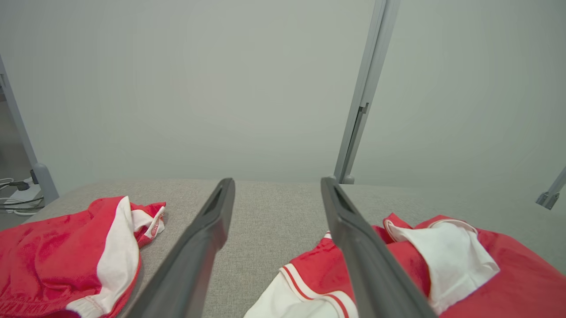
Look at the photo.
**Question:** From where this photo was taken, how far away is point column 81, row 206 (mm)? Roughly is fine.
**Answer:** 334mm

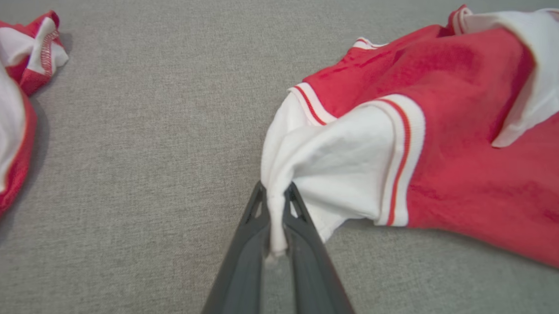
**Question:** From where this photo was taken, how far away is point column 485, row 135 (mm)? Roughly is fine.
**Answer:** 155mm

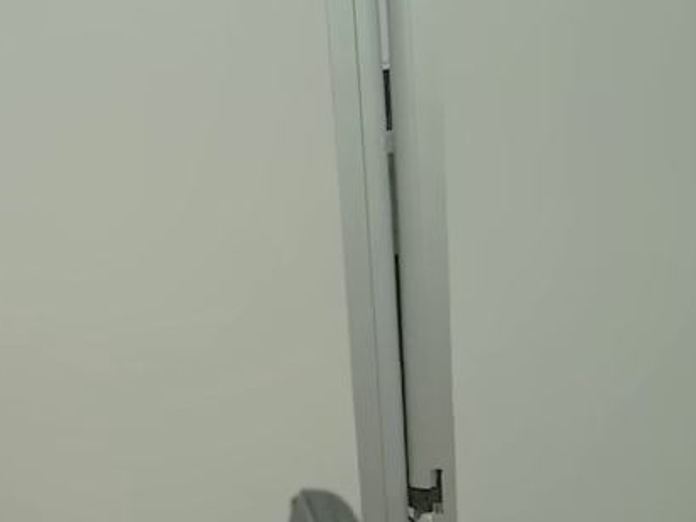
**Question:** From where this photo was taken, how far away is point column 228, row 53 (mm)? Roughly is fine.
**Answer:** 661mm

